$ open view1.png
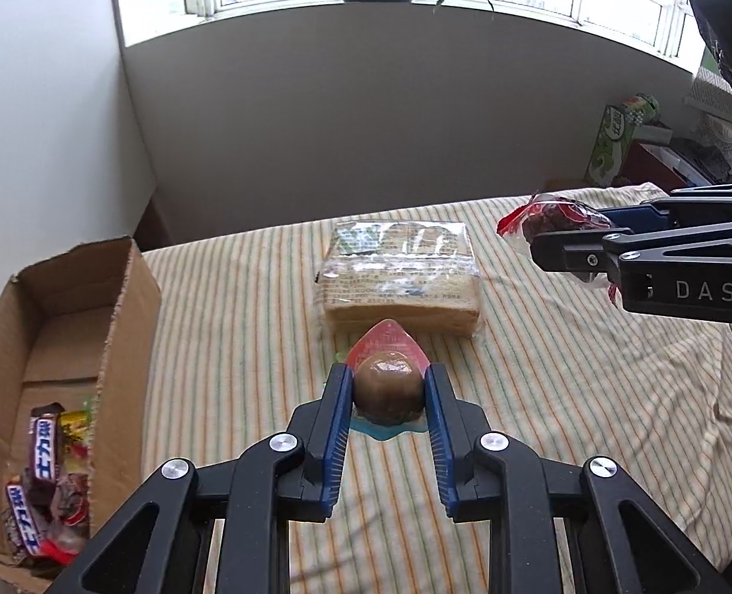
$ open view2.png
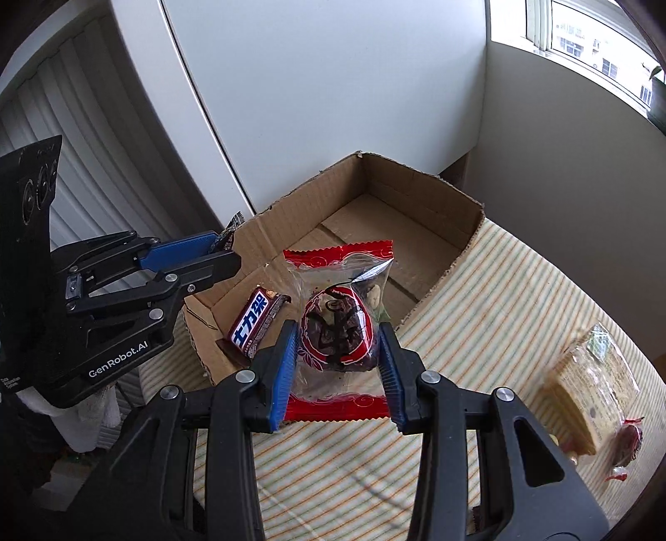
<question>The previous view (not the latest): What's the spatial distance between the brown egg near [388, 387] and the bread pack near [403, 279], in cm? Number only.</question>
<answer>13.9</answer>
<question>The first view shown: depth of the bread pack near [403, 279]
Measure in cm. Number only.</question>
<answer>23.9</answer>
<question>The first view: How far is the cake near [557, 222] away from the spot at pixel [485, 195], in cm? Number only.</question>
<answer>77.5</answer>
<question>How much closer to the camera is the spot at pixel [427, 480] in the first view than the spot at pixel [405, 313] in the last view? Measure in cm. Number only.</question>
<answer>3.7</answer>
